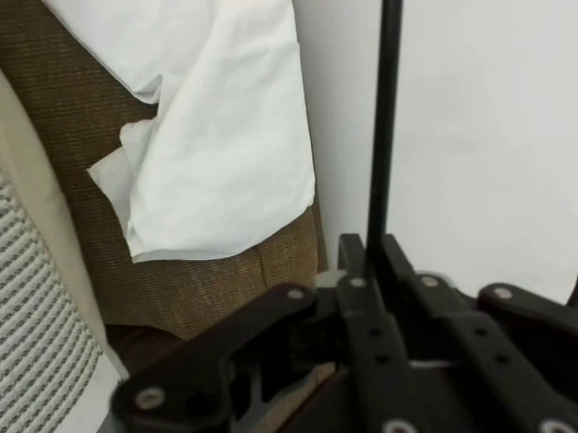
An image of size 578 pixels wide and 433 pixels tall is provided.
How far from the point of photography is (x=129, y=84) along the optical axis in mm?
340

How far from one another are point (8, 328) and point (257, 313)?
0.17 m

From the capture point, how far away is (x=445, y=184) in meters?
0.49

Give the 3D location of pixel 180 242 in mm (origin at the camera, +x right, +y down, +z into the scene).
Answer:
(-87, 21, 353)

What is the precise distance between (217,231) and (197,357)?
28.6cm

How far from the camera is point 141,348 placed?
1.539 feet

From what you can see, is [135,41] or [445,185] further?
[445,185]

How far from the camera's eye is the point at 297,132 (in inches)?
16.14

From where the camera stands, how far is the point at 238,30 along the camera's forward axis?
352 millimetres

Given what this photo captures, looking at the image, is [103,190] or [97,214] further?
[97,214]

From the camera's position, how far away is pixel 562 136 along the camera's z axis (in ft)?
1.38

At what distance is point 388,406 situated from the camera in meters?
0.07

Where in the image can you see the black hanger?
[386,120]

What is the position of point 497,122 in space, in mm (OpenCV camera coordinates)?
(204, -92, 435)

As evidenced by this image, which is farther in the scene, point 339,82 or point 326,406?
point 339,82

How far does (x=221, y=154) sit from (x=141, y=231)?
9.2 centimetres

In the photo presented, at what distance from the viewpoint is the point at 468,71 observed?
41.7 centimetres

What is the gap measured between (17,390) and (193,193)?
0.18m
